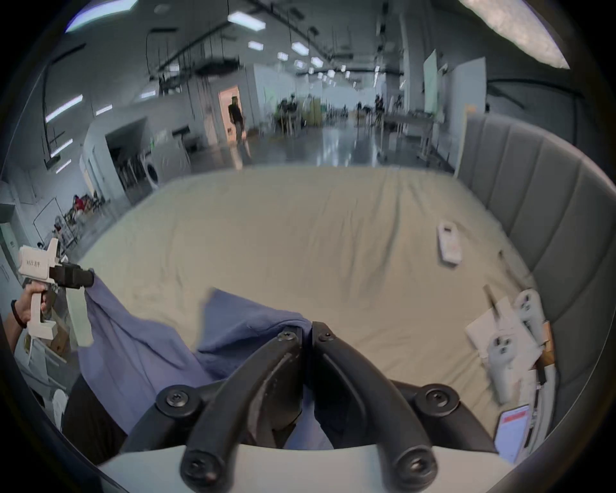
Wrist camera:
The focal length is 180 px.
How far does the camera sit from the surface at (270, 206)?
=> 57.1 cm
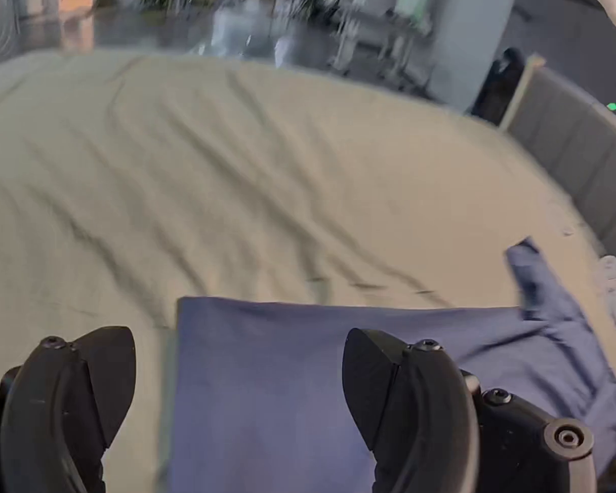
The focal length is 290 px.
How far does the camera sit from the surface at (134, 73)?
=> 47.3 cm
